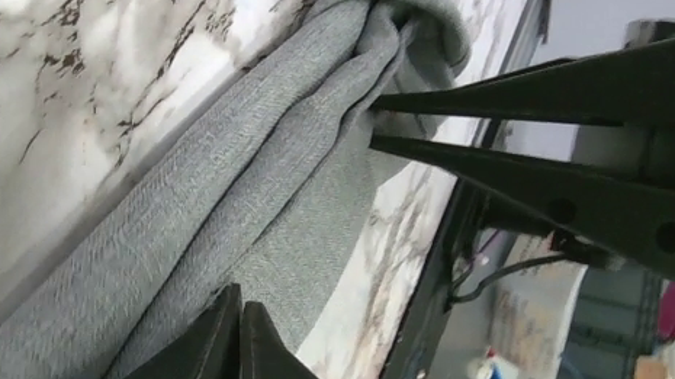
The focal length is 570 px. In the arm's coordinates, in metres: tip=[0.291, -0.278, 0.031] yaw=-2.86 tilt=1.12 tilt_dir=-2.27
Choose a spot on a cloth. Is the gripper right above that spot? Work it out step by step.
Cloth: pixel (259, 202)
Spot straight below the gripper: (195, 302)
Gap right in the picture ≈ 0.015 m
Gap up in the picture ≈ 0.026 m
Picture right, in the arm's axes = (cos(yaw), sin(yaw)) = (cos(-2.86), sin(-2.86)) = (-0.961, -0.278)
Picture up, in the arm's axes = (-sin(yaw), cos(yaw)) = (0.278, -0.961)
Move = gap right × picture right + gap up × picture up = 0.015 × (-0.961, -0.278) + 0.026 × (0.278, -0.961) = (-0.007, -0.029) m
Target = tip + move = (0.291, -0.278) + (-0.007, -0.029) = (0.284, -0.307) m
Length of the move = √((-0.007)² + (-0.029)²) = 0.030 m
Lined up (within 0.02 m)? 0.030 ≥ 0.02, so no
